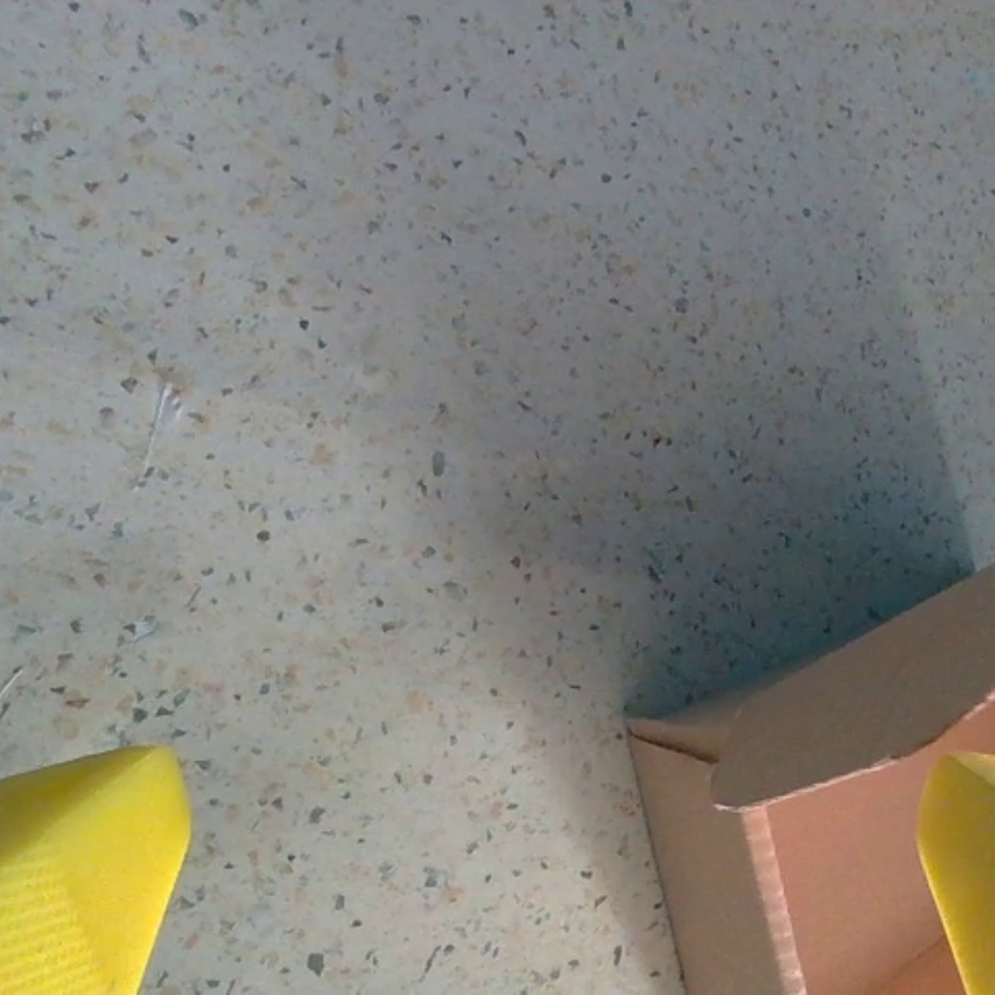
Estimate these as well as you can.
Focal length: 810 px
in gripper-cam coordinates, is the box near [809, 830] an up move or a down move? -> Down.
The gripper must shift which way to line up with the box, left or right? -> Right.
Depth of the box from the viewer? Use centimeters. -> About 22.2cm.
